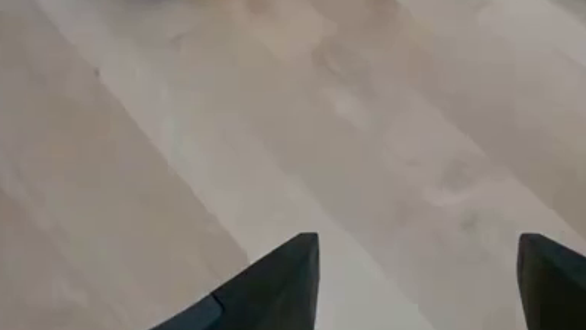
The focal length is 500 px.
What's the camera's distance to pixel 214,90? 0.315 metres
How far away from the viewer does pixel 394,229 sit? 0.259 metres
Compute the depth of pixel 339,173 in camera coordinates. 0.279 metres
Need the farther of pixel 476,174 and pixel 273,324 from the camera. Pixel 476,174
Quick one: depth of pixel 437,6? 0.335 metres
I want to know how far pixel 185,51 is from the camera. 0.333 metres
